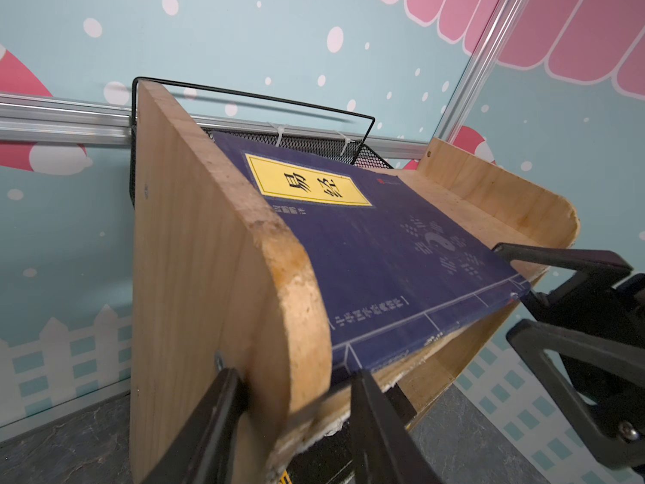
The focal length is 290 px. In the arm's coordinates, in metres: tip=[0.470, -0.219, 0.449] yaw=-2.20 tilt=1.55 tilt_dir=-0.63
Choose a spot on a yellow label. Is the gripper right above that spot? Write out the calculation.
Yellow label: pixel (308, 181)
Where the gripper would land: (291, 389)
Gap right in the image ≈ 0.004 m
Gap up in the image ≈ 0.115 m
Image right, in the arm's axes = (cos(yaw), sin(yaw)) = (cos(-2.20), sin(-2.20)) = (-0.589, -0.808)
Image up, in the arm's axes = (-sin(yaw), cos(yaw)) = (0.808, -0.589)
Move = gap right × image right + gap up × image up = 0.004 × (-0.589, -0.808) + 0.115 × (0.808, -0.589) = (0.091, -0.071) m
Target = tip + move = (0.470, -0.219) + (0.091, -0.071) = (0.561, -0.290) m
Length of the move = √(0.091² + (-0.071)²) = 0.115 m
Lined up (within 0.02 m)? 0.115 ≥ 0.02, so no
